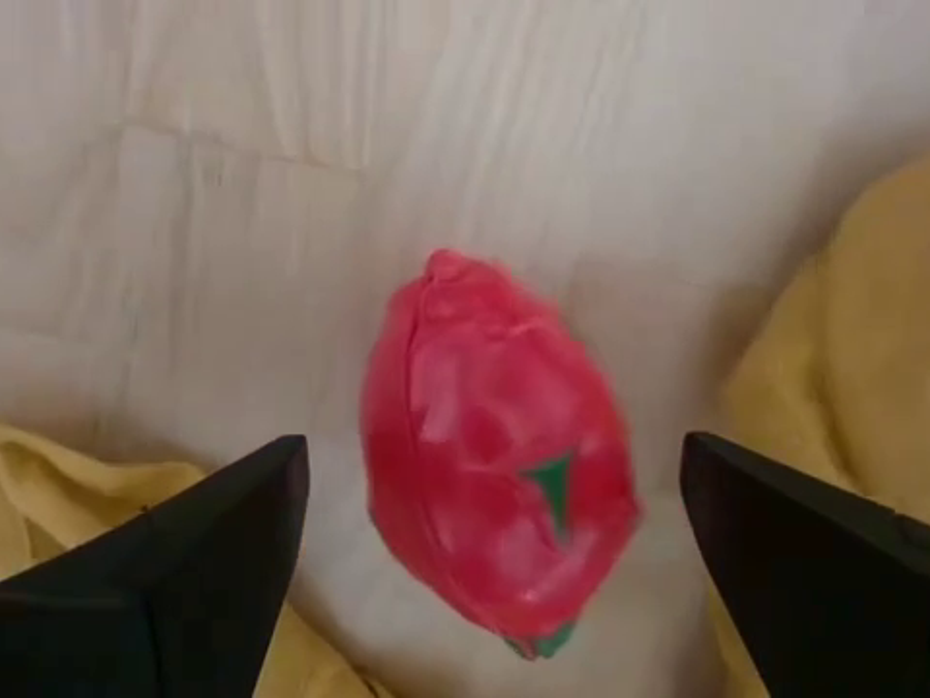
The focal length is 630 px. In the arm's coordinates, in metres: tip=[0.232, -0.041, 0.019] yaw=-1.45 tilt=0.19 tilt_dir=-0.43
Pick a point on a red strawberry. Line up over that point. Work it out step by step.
Red strawberry: pixel (493, 462)
Going straight down, the gripper lands at: (491, 457)
Offset right in the picture ≈ -0.002 m
Offset up in the picture ≈ 0.004 m
Picture right, in the arm's axes = (cos(yaw), sin(yaw)) = (cos(-1.45), sin(-1.45)) = (0.121, -0.993)
Picture up, in the arm's axes = (-sin(yaw), cos(yaw)) = (0.993, 0.121)
Move = offset right × picture right + offset up × picture up = -0.002 × (0.121, -0.993) + 0.004 × (0.993, 0.121) = (0.004, 0.002) m
New position = tip + move = (0.232, -0.041) + (0.004, 0.002) = (0.236, -0.039) m
Length of the move = √(0.004² + 0.002²) = 0.004 m
Lined up before moving (within 0.02 m)? 0.004 < 0.02, so yes
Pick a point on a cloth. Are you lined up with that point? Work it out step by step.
Cloth: pixel (867, 311)
Going straight down, the gripper lands at: (491, 457)
Offset right in the picture ≈ 0.071 m
Offset up in the picture ≈ 0.024 m
Picture right, in the arm's axes = (cos(yaw), sin(yaw)) = (cos(-1.45), sin(-1.45)) = (0.121, -0.993)
Picture up, in the arm's axes = (-sin(yaw), cos(yaw)) = (0.993, 0.121)
Move = offset right × picture right + offset up × picture up = 0.071 × (0.121, -0.993) + 0.024 × (0.993, 0.121) = (0.032, -0.068) m
New position = tip + move = (0.232, -0.041) + (0.032, -0.068) = (0.264, -0.109) m
Length of the move = √(0.032² + (-0.068)²) = 0.075 m
Lined up (within 0.02 m)? 0.075 ≥ 0.02, so no
